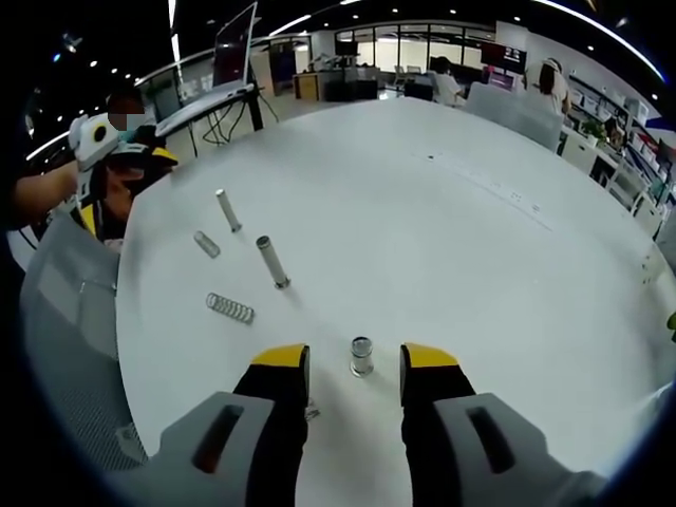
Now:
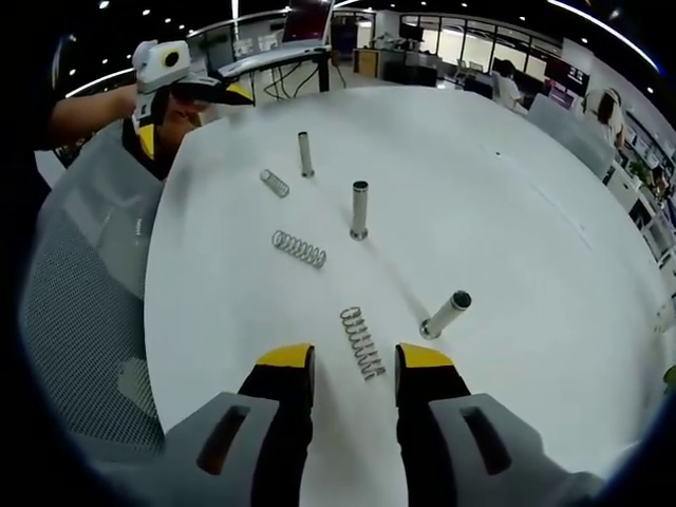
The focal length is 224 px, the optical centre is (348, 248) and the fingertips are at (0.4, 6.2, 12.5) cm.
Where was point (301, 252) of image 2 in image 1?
[233, 311]
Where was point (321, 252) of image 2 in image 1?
[249, 309]
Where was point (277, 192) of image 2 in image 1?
[209, 253]
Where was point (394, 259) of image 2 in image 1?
[317, 302]
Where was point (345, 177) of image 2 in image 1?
[274, 224]
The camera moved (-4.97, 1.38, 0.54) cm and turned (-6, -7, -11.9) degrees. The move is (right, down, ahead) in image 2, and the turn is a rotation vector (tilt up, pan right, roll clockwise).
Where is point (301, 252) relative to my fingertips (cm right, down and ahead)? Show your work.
Match in image 1: (233, 311)
Lens distortion: too large to triangulate
Depth by eye ≈ 18.7 cm
Right of the camera = (x - centre x) × depth / focal length = (301 - 348) × 18.7 / 224 = -3.9 cm
Down from the camera = (y - centre y) × depth / focal length = (252 - 248) × 18.7 / 224 = 0.3 cm
From the fingertips = (right, down, depth) - fingertips = (-3.9, 0.3, 18.7) - (0.4, 6.2, 12.5) = (-4.3, -5.9, 6.2) cm
Would the fingertips close on that exact spot? no
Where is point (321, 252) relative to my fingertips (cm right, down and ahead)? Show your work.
Match in image 1: (249, 309)
Lens distortion: too large to triangulate
Depth by eye ≈ 18.5 cm
Right of the camera = (x - centre x) × depth / focal length = (321 - 348) × 18.5 / 224 = -2.2 cm
Down from the camera = (y - centre y) × depth / focal length = (252 - 248) × 18.5 / 224 = 0.3 cm
From the fingertips = (right, down, depth) - fingertips = (-2.2, 0.3, 18.5) - (0.4, 6.2, 12.5) = (-2.6, -5.9, 6.0) cm
Would the fingertips close on that exact spot? no
